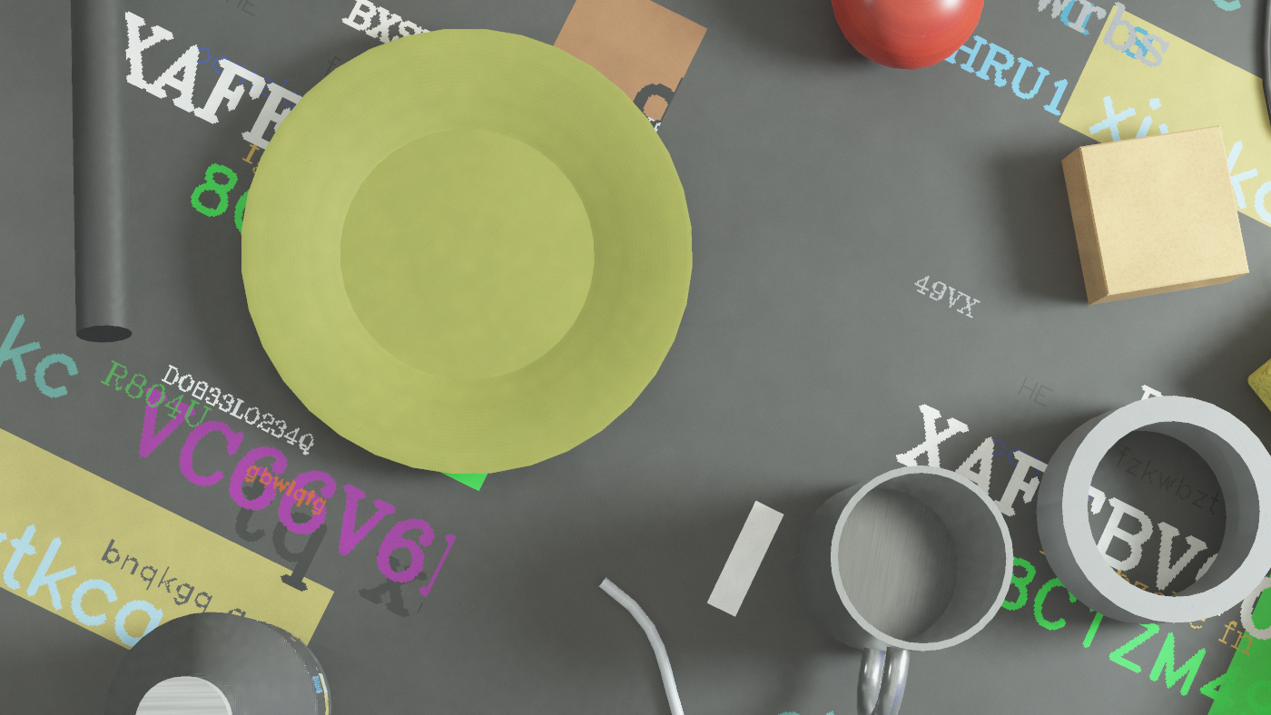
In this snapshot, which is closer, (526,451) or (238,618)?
(238,618)

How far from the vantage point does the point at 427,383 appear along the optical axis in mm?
1162

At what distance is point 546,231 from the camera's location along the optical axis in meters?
1.18

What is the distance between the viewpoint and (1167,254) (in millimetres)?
1168

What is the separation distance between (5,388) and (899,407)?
0.40 m

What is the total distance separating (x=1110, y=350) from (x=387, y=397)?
1.072ft

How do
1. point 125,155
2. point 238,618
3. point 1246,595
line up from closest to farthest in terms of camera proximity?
point 238,618 < point 125,155 < point 1246,595

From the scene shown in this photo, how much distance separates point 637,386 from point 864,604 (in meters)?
0.14

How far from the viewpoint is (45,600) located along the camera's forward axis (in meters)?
1.14

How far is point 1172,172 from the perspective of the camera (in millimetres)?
1172

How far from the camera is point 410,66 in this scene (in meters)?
1.17

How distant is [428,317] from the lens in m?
1.17

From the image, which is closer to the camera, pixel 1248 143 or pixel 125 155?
pixel 125 155

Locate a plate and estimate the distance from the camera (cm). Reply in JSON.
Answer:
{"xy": [467, 250], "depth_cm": 117.2}

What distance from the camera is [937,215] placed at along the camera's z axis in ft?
3.92

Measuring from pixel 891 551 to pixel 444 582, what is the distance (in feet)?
0.65

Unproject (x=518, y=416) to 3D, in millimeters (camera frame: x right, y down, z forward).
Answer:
(-51, 26, 1158)

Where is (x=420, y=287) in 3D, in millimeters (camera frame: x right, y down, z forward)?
(-95, -31, 1169)
